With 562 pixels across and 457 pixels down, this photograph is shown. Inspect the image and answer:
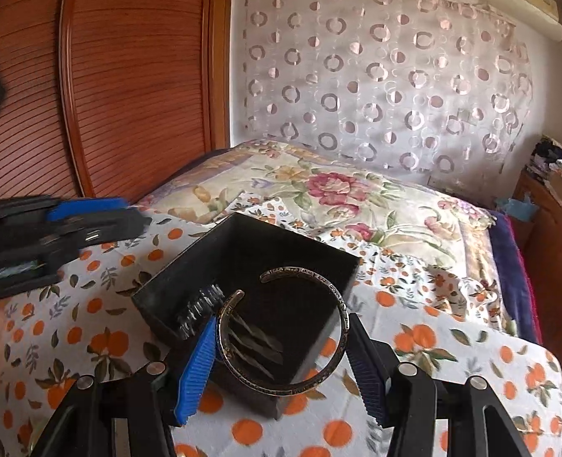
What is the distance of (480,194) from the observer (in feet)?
4.971

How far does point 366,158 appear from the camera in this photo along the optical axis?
1869 mm

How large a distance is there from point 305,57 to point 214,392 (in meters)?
2.071

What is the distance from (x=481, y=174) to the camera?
144.9 centimetres

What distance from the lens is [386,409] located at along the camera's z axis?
0.187ft

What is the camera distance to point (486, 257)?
71.8 centimetres

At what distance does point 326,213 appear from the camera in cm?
87.9

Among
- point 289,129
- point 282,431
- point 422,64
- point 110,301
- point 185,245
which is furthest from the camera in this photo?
point 289,129

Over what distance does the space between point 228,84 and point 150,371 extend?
92.53 inches

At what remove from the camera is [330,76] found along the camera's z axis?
5.392ft

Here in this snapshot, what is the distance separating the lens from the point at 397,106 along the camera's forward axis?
1559mm

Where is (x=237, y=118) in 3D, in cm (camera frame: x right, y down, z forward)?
(-38.6, -99.4, 212.6)

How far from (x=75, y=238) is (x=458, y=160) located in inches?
81.29

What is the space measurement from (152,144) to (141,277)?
2.858ft

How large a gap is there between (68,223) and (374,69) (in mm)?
1956

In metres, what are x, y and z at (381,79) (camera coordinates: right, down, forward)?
(0.707, -1.084, 1.500)

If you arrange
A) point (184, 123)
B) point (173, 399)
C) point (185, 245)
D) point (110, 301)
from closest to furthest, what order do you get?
point (173, 399) → point (110, 301) → point (185, 245) → point (184, 123)

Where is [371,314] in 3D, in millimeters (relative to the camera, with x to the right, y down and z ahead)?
(83, 77, 215)

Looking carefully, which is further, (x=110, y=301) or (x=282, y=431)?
(x=110, y=301)

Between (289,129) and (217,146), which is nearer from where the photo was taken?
(217,146)

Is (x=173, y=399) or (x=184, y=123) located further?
(x=184, y=123)

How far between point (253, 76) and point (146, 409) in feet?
7.399

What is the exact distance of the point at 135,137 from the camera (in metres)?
0.824
